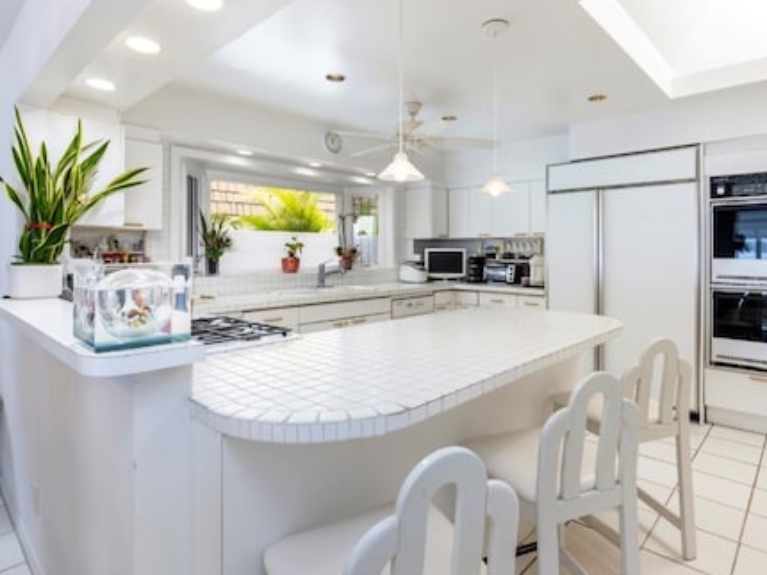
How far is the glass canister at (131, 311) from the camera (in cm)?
108.4
